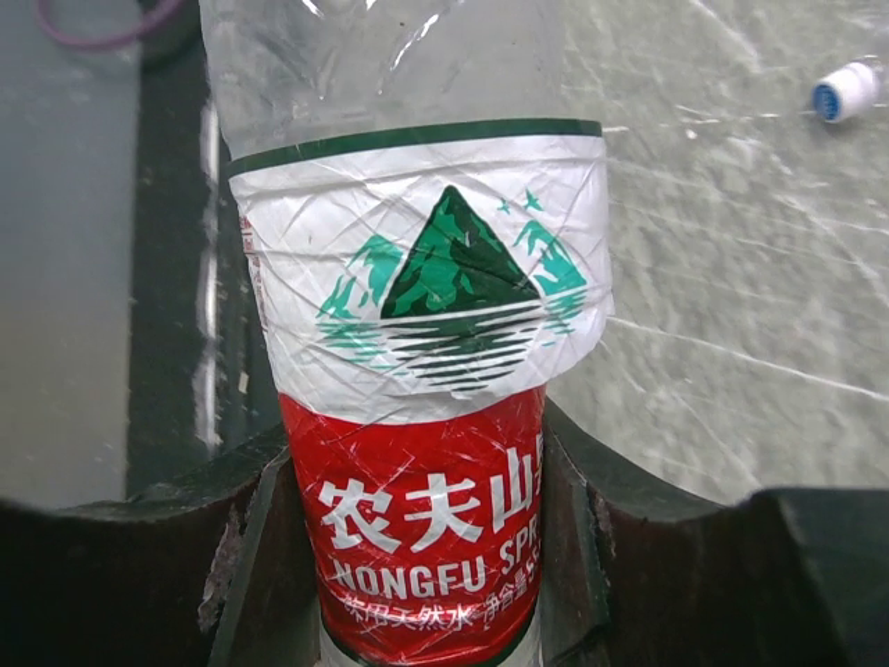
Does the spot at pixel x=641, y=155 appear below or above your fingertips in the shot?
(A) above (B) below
(A) above
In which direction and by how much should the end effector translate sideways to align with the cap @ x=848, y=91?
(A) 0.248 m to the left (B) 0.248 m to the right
(B) 0.248 m to the right
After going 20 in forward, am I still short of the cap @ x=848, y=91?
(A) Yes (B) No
(B) No
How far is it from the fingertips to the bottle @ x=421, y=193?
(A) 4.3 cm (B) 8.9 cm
(B) 8.9 cm
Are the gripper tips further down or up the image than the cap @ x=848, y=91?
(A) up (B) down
(B) down
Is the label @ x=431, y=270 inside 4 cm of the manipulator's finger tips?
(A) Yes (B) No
(B) No
